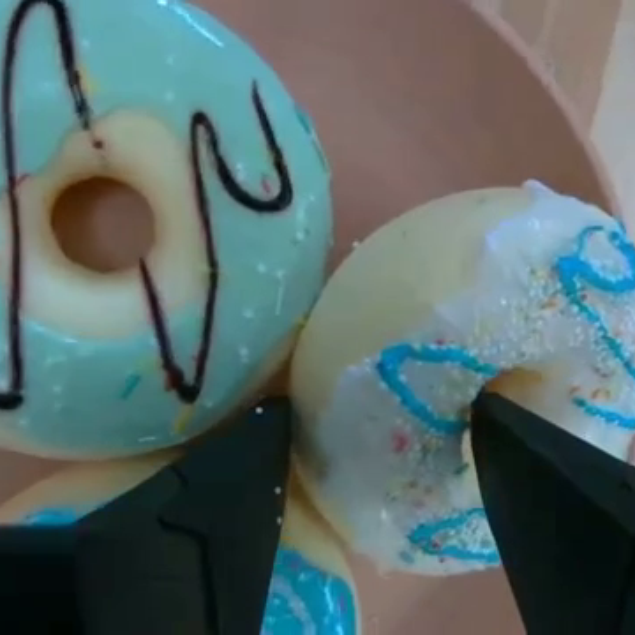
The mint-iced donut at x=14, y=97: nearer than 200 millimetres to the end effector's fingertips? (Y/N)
Y.
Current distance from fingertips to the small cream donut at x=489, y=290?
35 millimetres in a straight line.
